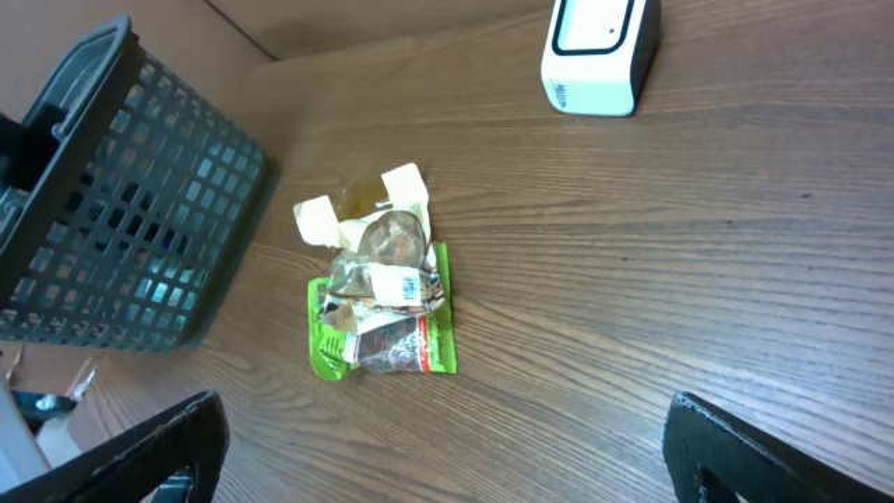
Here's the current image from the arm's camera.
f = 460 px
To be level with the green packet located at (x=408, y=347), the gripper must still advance 28.8 centimetres.
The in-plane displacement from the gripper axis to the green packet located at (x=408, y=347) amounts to 3.5 centimetres to the left and 19.7 centimetres down.
